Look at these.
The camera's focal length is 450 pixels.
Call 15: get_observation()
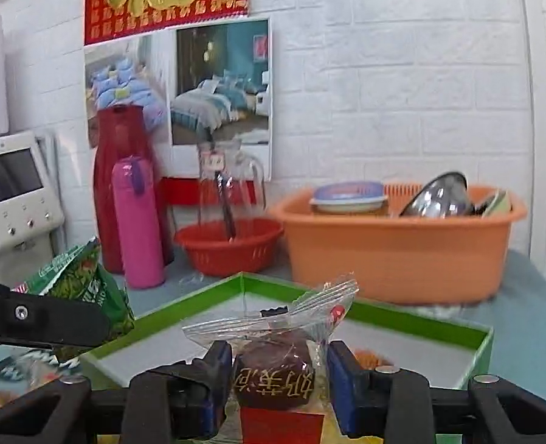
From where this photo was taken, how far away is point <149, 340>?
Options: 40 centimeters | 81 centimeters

40 centimeters

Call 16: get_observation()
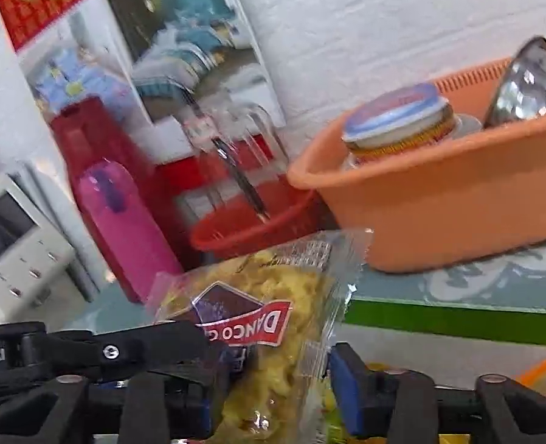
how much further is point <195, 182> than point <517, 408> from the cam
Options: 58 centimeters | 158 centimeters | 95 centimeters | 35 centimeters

58 centimeters

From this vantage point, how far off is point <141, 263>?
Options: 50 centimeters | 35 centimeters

50 centimeters

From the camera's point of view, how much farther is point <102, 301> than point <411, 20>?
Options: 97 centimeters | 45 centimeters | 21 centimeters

21 centimeters

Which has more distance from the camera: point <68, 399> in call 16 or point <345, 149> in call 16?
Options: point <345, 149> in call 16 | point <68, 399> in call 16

point <345, 149> in call 16

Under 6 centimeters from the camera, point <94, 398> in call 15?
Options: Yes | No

No

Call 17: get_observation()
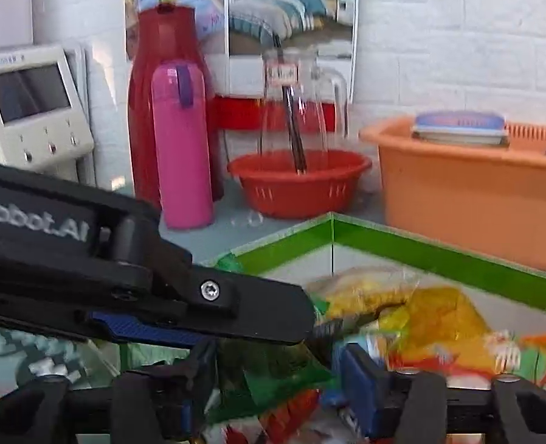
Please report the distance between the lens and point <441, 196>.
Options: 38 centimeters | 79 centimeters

38 centimeters

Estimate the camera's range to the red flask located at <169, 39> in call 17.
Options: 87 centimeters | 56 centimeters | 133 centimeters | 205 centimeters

56 centimeters

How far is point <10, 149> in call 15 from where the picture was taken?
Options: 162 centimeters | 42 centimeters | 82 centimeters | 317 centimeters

82 centimeters

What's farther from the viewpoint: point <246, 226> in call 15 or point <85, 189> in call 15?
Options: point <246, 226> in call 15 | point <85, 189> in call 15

point <85, 189> in call 15

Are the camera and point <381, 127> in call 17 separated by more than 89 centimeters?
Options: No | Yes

No

